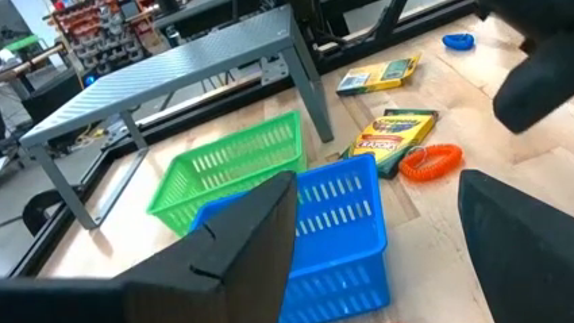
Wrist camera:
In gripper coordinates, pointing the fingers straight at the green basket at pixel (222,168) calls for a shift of 5.7 in left and 6.8 in down.
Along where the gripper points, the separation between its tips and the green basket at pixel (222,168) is 13.4 in.
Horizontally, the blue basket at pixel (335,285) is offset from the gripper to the left.
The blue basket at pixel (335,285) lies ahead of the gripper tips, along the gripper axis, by 4.6 in.
